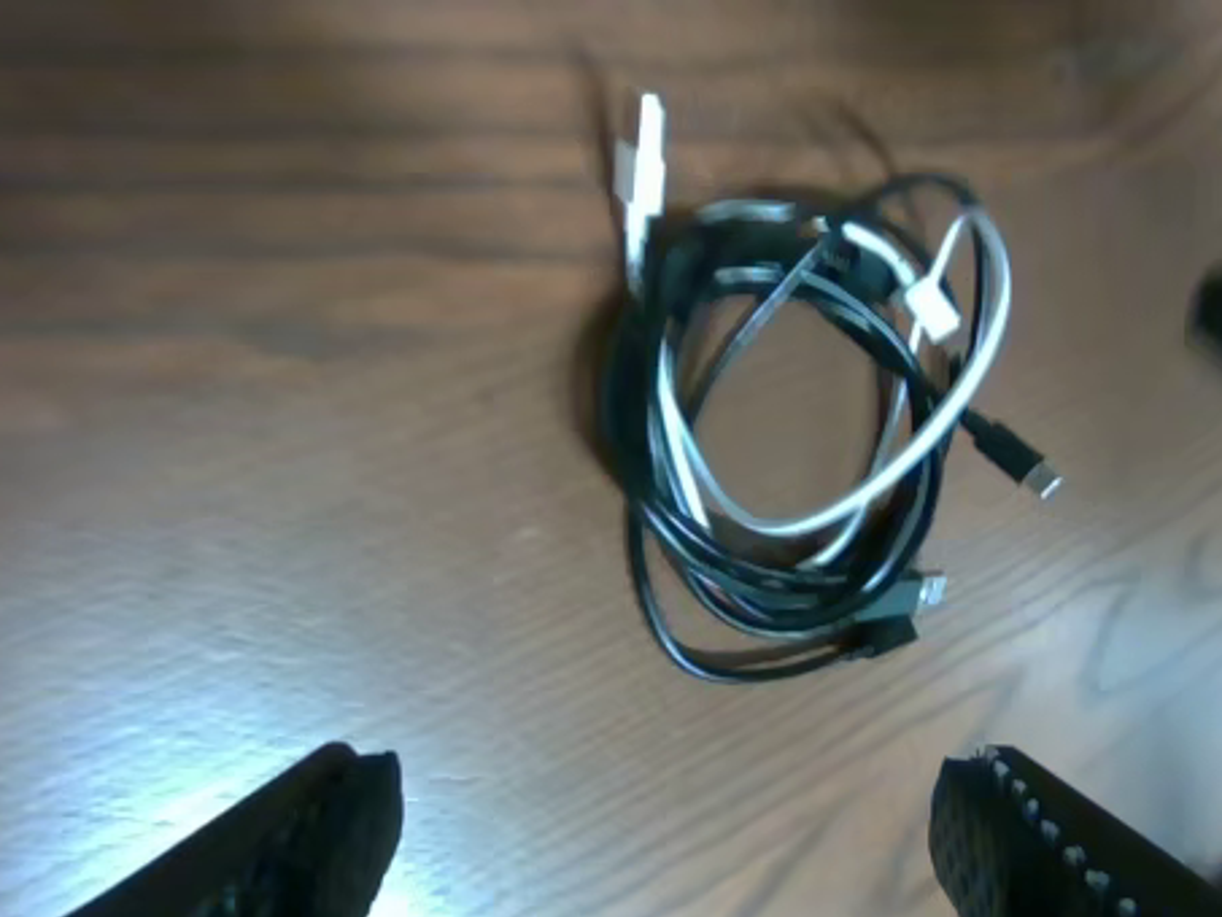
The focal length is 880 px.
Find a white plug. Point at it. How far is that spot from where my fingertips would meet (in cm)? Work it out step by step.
Where the fingertips would meet: at (664, 796), depth ≈ 9.5 cm
White plug: at (640, 160), depth ≈ 22.8 cm
Forward = object depth − fingertip depth = 22.8 − 9.5 = 13.3 cm
Right of the fingertips ≈ -0.8 cm
Down from the fingertips ≈ -11.9 cm
Distance = √(forward² + right² + down²) = √(13.3² + (-0.8)² + (-11.9)²) = 17.9 cm
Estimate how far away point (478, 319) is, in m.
0.210
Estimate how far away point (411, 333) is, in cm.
20.1
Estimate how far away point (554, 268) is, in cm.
22.1
